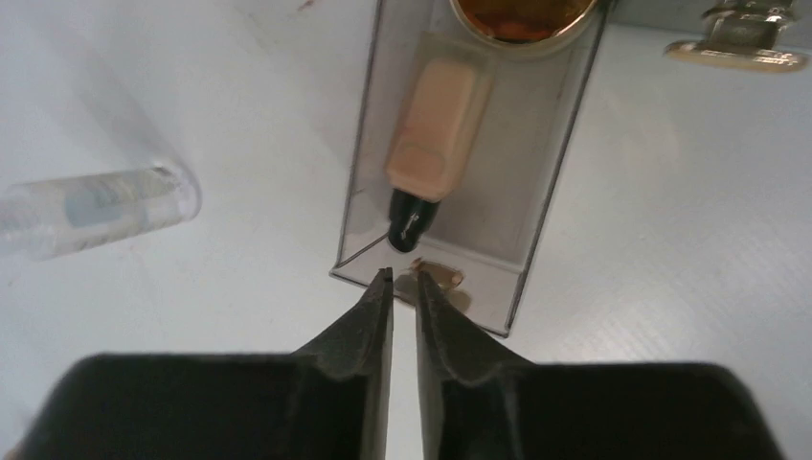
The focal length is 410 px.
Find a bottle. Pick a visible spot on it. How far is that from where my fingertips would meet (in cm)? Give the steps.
Where the fingertips would meet: pixel (405, 277), depth ≈ 14.9 cm
Bottle: pixel (72, 215), depth ≈ 21.1 cm
Ahead = object depth - fingertip depth = 21.1 - 14.9 = 6.2 cm
Right of the fingertips ≈ -17.3 cm
Down from the fingertips ≈ -2.5 cm
Distance = √(ahead² + right² + down²) = √(6.2² + (-17.3)² + (-2.5)²) = 18.5 cm
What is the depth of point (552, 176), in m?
0.201
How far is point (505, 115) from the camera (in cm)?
20.2
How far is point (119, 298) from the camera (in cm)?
33.7
